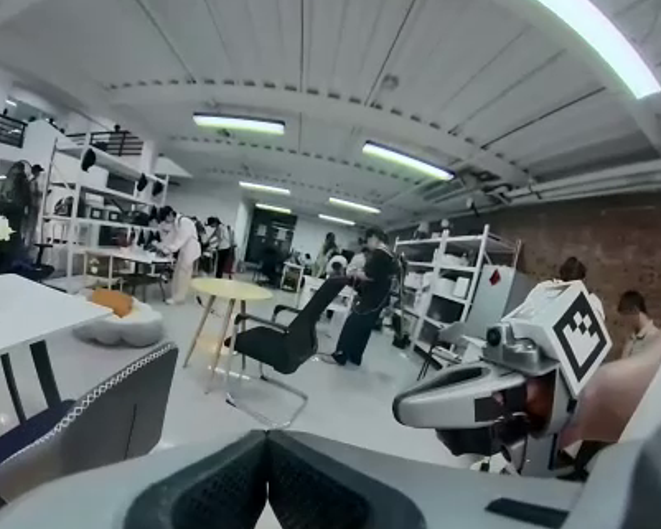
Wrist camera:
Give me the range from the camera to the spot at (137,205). 355.3 centimeters
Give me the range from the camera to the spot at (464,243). 367.5 centimeters
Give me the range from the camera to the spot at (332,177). 504.5 centimeters
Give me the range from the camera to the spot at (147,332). 165.6 centimeters
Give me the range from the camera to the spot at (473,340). 208.4 centimeters
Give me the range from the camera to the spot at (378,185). 516.3 centimeters
